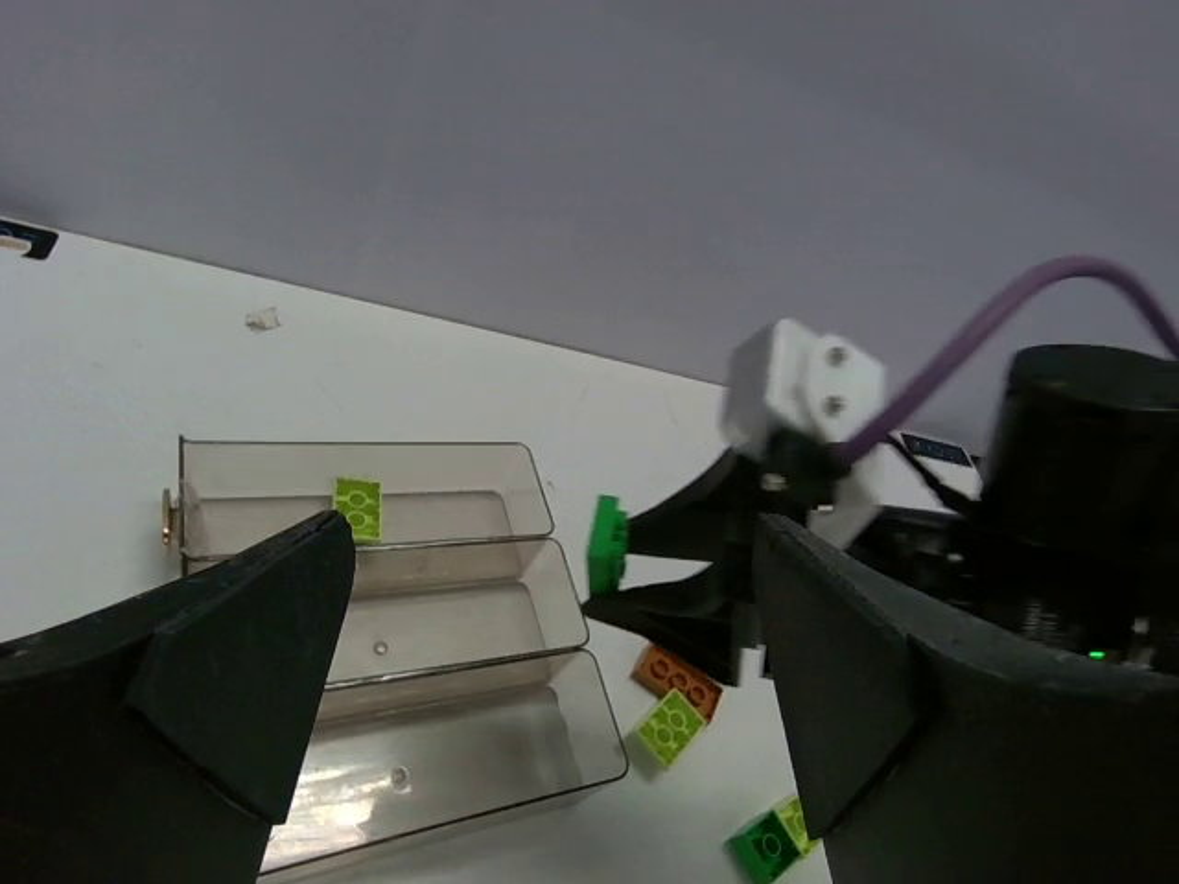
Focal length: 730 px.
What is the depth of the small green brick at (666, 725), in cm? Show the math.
Physical size ≈ 3.1 cm
Edges: (652, 712), (688, 744)
Size in the image = sqrt((688 - 652)^2 + (744 - 712)^2) = 48 px
Distance from the camera = focal length * physical size / size in the image = 730 * 3.1 / 48 = 47.1 cm
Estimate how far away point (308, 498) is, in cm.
50.0
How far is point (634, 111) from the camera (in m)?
0.528
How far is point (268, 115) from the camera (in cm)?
50.0
